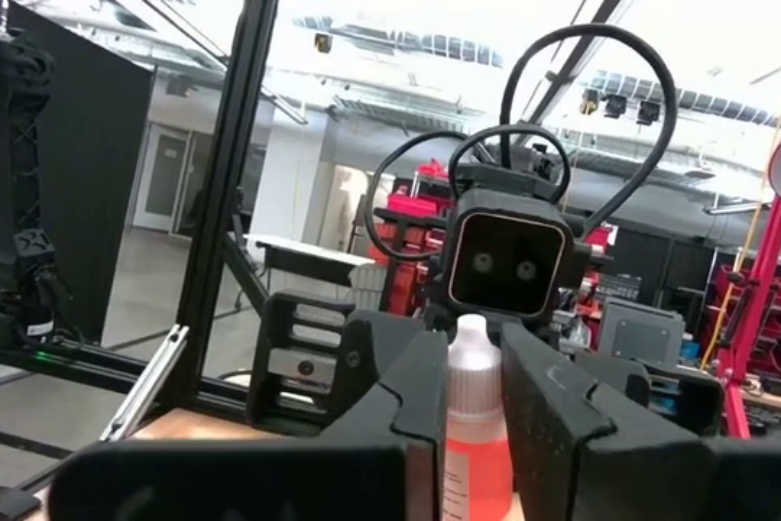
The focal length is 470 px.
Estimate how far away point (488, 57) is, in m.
4.09
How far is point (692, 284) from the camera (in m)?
4.47
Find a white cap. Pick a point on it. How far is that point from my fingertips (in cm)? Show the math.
Where the fingertips would meet: at (472, 340), depth ≈ 10.9 cm
White cap: at (476, 405), depth ≈ 10.1 cm
Ahead = object depth - fingertip depth = 10.1 - 10.9 = -0.8 cm
Right of the fingertips ≈ 0.0 cm
Down from the fingertips ≈ 1.3 cm
Straight-line distance = √(ahead² + right² + down²) = √((-0.8)² + 0.0² + 1.3²) = 1.5 cm
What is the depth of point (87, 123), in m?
2.53
